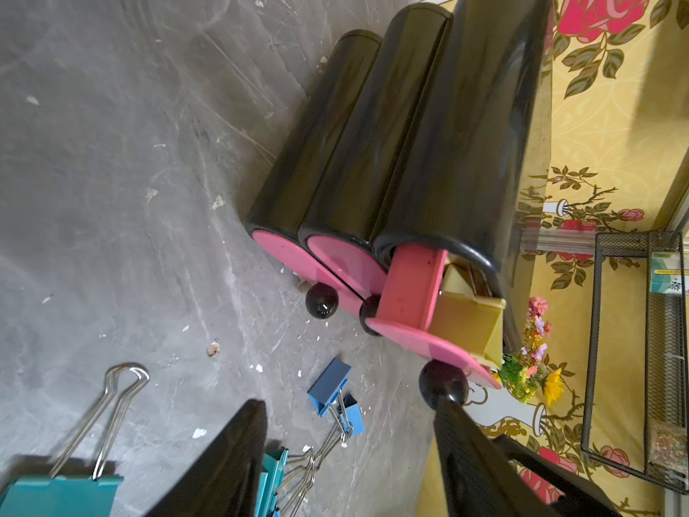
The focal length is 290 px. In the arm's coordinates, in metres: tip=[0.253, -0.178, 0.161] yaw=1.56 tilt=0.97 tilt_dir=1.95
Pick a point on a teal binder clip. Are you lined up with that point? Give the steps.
Teal binder clip: pixel (54, 496)
Going straight down, the gripper lands at: (153, 313)
Error right in the picture ≈ -0.056 m
Error up in the picture ≈ -0.075 m
Picture right, in the arm's axes = (cos(yaw), sin(yaw)) = (cos(1.56), sin(1.56)) = (0.011, 1.000)
Picture up, in the arm's axes = (-sin(yaw), cos(yaw)) = (-1.000, 0.011)
Move = error right × picture right + error up × picture up = -0.056 × (0.011, 1.000) + (-0.075) × (-1.000, 0.011) = (0.074, -0.057) m
Target = tip + move = (0.253, -0.178) + (0.074, -0.057) = (0.327, -0.235) m
Distance to move = √(0.074² + (-0.057)²) = 0.093 m
Lined up (within 0.02 m)? 0.093 ≥ 0.02, so no
